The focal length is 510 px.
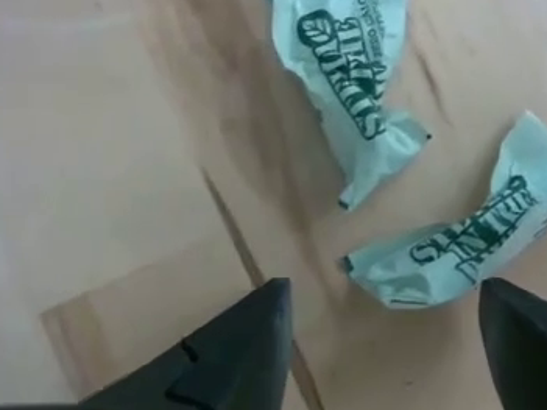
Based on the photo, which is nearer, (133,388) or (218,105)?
(133,388)

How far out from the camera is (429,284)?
10.6 cm

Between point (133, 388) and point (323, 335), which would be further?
point (323, 335)

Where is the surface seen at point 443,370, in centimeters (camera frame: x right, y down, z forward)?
(3.8, 3.7, 10.9)

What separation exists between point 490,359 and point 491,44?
72 mm

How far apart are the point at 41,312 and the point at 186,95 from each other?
56 mm

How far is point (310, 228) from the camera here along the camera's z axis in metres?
0.11

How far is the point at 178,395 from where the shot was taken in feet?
0.20

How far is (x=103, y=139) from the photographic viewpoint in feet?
0.39

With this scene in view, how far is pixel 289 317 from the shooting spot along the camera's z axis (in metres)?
0.10

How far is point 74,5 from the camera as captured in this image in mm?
121

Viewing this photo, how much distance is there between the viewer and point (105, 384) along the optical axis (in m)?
0.11

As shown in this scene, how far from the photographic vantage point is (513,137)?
11.3 cm

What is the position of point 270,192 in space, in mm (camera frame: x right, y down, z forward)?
(0, -3, 115)

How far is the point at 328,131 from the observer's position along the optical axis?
0.11 m

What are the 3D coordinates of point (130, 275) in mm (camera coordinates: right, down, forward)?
(-30, 15, 115)

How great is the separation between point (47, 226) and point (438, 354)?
0.09 meters

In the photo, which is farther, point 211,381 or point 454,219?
point 454,219

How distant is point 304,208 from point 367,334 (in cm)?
3.1

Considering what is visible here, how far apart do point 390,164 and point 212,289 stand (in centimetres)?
4.7

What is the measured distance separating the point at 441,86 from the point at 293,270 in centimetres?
5.4
